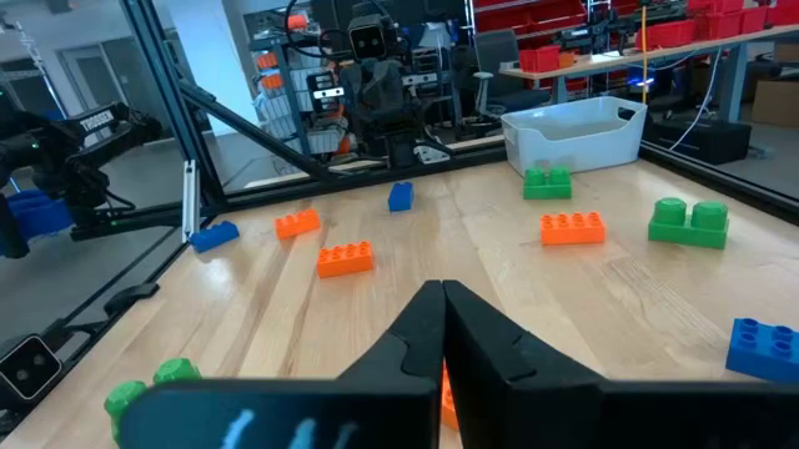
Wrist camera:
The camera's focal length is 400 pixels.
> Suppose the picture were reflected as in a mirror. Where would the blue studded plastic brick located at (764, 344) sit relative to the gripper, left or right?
left
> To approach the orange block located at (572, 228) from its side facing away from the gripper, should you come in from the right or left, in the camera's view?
right
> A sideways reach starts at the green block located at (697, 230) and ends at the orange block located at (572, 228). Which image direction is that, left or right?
left
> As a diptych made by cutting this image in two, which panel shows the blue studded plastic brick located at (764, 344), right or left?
right
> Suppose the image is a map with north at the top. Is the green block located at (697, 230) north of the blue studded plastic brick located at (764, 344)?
yes
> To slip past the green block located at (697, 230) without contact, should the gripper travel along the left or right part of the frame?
left
